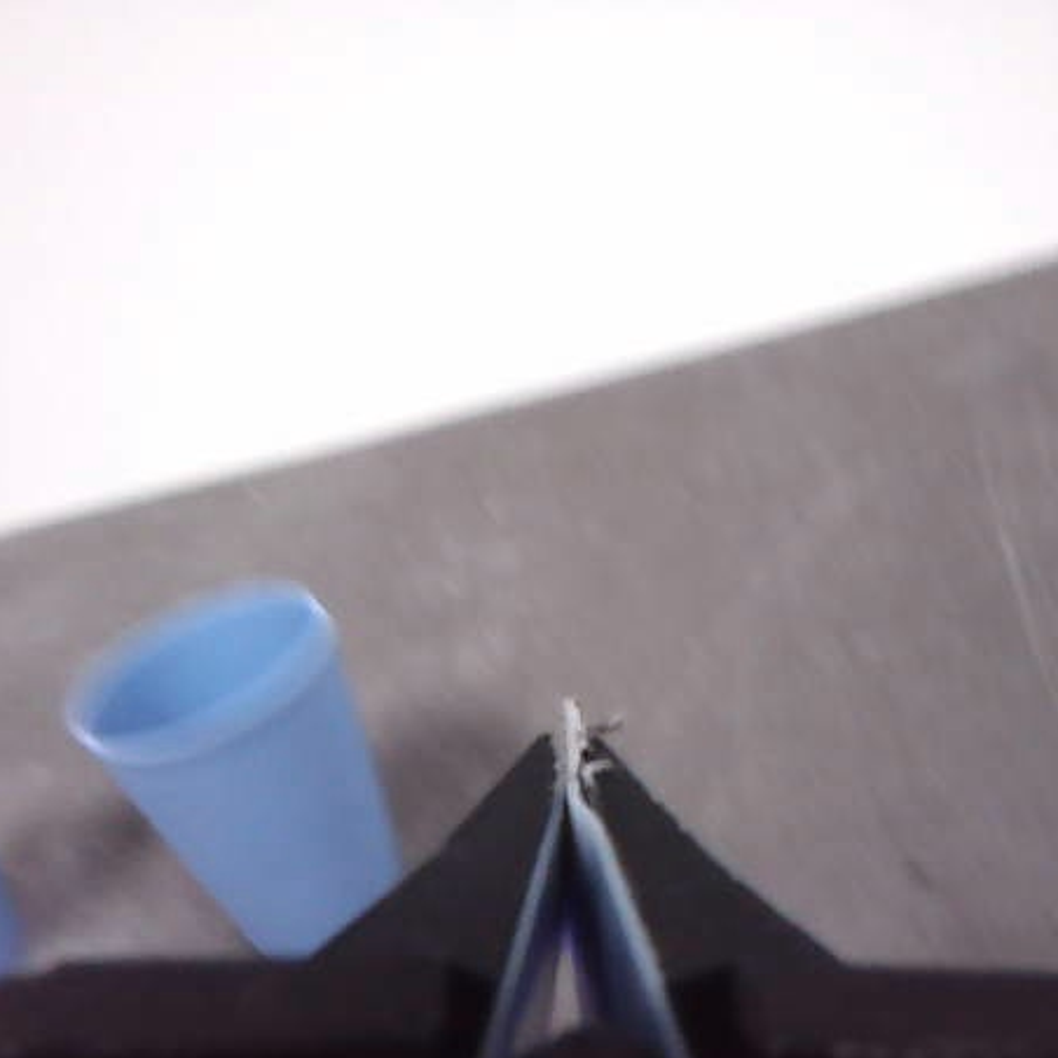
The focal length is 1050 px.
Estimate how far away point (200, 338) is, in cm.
76.8
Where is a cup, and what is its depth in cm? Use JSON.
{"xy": [284, 818], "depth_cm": 32.9}
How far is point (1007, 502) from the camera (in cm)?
49.3
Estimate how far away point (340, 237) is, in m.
0.732
